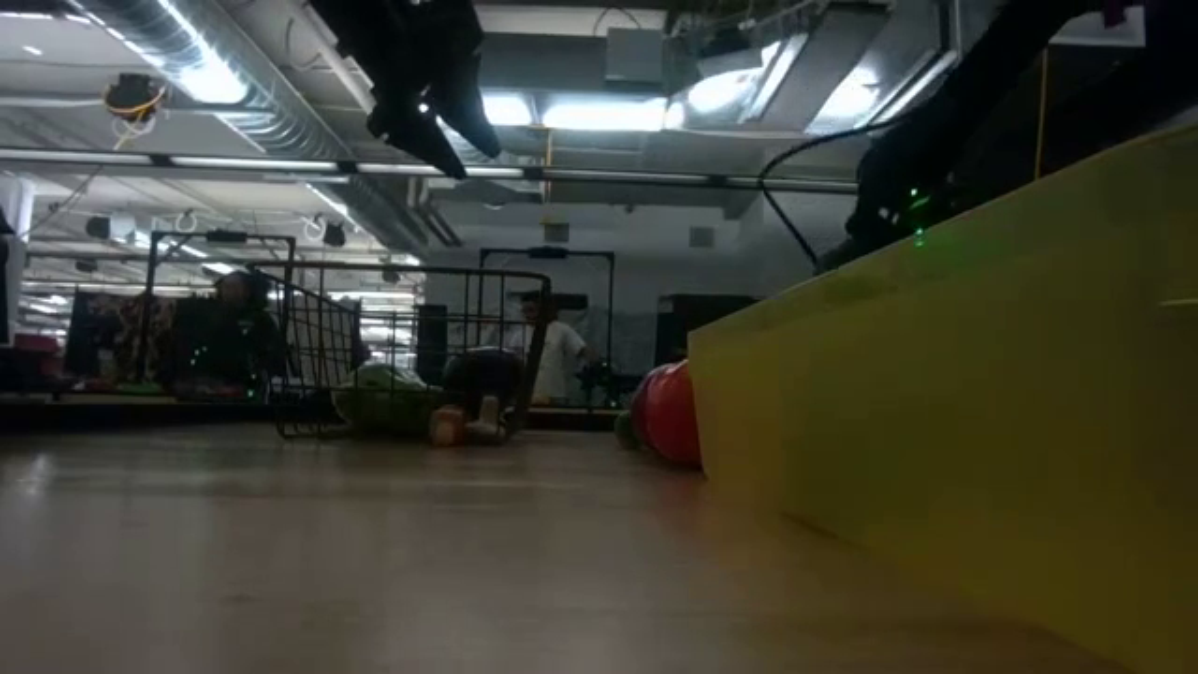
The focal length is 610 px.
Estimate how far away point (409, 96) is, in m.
0.545
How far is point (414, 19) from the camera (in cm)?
50.1
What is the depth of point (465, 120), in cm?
49.7
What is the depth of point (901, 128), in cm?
56.6
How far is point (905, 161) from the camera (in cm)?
55.7
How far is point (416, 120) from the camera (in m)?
0.575
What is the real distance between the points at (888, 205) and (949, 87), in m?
0.111
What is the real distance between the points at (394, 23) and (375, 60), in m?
0.033
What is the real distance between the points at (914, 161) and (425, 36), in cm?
42.8
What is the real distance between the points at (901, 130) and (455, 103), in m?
0.402
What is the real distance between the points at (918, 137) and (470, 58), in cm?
39.9
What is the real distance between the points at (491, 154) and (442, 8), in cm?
12.9
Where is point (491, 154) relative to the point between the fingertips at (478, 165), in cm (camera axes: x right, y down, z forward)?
1.9, 0.2, -4.0
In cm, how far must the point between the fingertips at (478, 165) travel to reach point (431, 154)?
5.4
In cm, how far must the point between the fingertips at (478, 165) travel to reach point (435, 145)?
5.6
